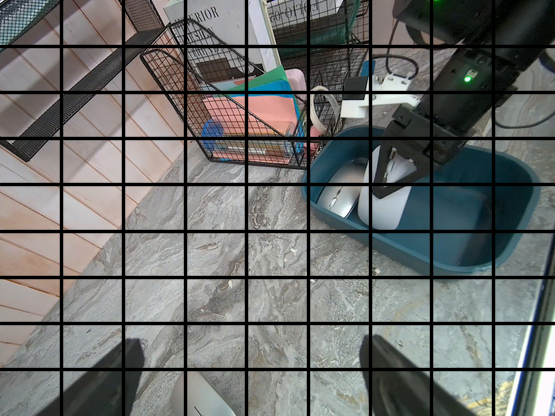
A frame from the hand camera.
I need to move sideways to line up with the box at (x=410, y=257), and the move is eighteen centimetres to the right.
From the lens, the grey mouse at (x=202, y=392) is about thirty centimetres away.
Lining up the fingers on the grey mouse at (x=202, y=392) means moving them six centimetres to the left and twenty-five centimetres down.
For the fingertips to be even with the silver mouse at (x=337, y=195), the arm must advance twenty-eight centimetres.
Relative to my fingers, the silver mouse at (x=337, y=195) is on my right.
